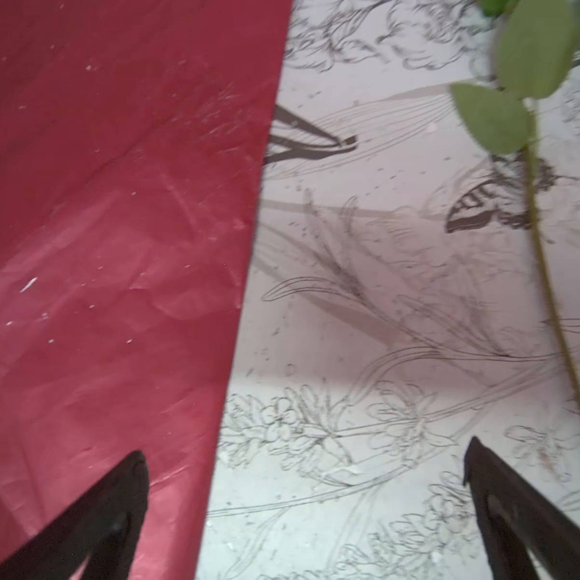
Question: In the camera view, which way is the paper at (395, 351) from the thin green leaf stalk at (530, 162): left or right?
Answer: Left

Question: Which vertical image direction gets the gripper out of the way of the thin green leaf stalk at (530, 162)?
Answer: Down

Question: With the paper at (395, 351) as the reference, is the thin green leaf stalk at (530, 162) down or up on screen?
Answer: Up

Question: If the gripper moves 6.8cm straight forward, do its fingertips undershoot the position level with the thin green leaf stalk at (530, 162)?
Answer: Yes

